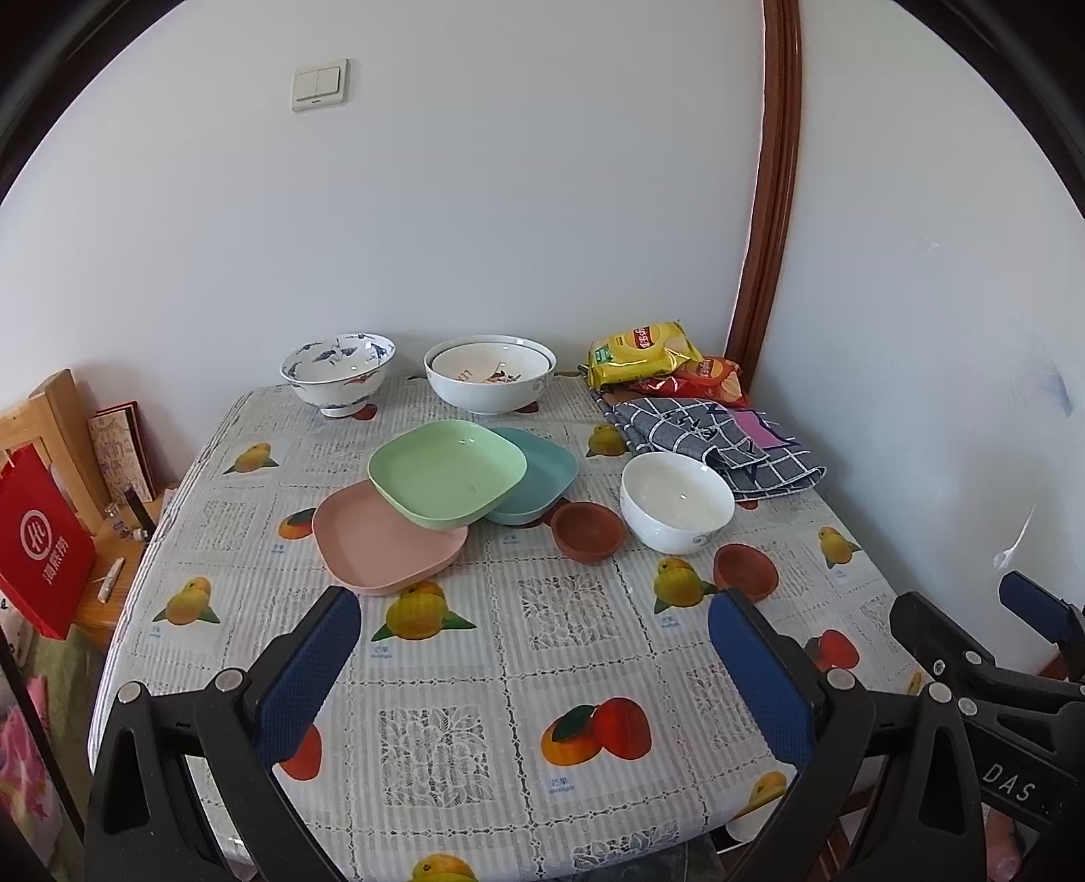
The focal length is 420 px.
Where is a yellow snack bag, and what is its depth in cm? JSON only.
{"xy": [638, 353], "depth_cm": 63.5}
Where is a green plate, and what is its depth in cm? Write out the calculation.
Location: (442, 473)
Edge pixels: (389, 502), (510, 441)
Size in the image = √((510 - 389)² + (502 - 441)²) = 136 px
Actual size ≈ 14.1 cm
Depth = focal length × actual size / size in the image = 420 × 14.1 / 136 = 43.5 cm
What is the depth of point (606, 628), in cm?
33.8
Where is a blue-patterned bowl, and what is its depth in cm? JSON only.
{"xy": [310, 368], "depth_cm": 58.9}
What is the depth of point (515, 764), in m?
0.242
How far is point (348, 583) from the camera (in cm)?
33.9
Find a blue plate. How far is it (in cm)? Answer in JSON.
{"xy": [551, 467], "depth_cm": 50.2}
